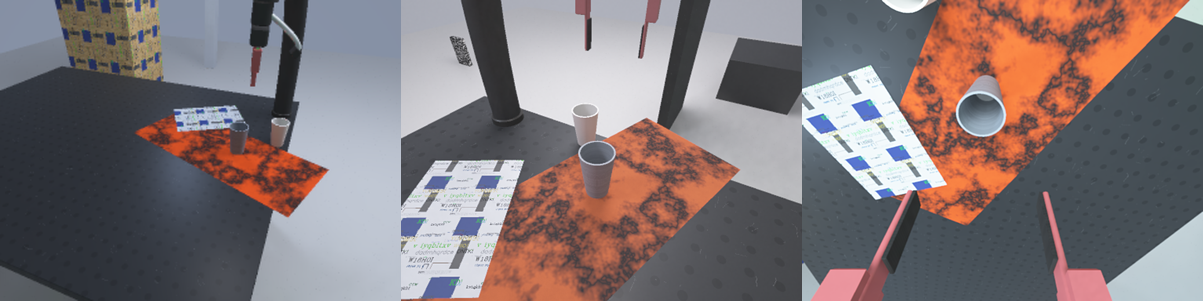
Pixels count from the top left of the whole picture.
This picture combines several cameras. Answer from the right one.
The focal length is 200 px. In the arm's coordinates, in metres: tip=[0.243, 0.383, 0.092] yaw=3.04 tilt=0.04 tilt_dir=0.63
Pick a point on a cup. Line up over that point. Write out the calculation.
Cup: pixel (982, 108)
Where the gripper would land: (992, 95)
Error right in the picture ≈ -0.023 m
Error up in the picture ≈ -0.054 m
Picture right, in the arm's axes = (cos(yaw), sin(yaw)) = (cos(3.04), sin(3.04)) = (-0.995, 0.101)
Picture up, in the arm's axes = (-sin(yaw), cos(yaw)) = (-0.101, -0.995)
Move = error right · picture right + error up · picture up = -0.023 · (-0.995, 0.101) + (-0.054) · (-0.101, -0.995) = (0.028, 0.051) m
Target = tip + move = (0.243, 0.383) + (0.028, 0.051) = (0.271, 0.434) m
Length of the move = √(0.028² + 0.051²) = 0.058 m
Already lined up (within 0.02 m)? 0.058 ≥ 0.02, so no
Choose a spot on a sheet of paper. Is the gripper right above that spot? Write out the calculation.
Sheet of paper: pixel (867, 134)
Where the gripper would land: (992, 95)
Error right in the picture ≈ -0.268 m
Error up in the picture ≈ -0.136 m
Picture right, in the arm's axes = (cos(yaw), sin(yaw)) = (cos(3.04), sin(3.04)) = (-0.995, 0.101)
Picture up, in the arm's axes = (-sin(yaw), cos(yaw)) = (-0.101, -0.995)
Move = error right · picture right + error up · picture up = -0.268 · (-0.995, 0.101) + (-0.136) · (-0.101, -0.995) = (0.280, 0.108) m
Target = tip + move = (0.243, 0.383) + (0.280, 0.108) = (0.523, 0.491) m
Length of the move = √(0.280² + 0.108²) = 0.300 m
Lined up (within 0.02 m)? 0.300 ≥ 0.02, so no
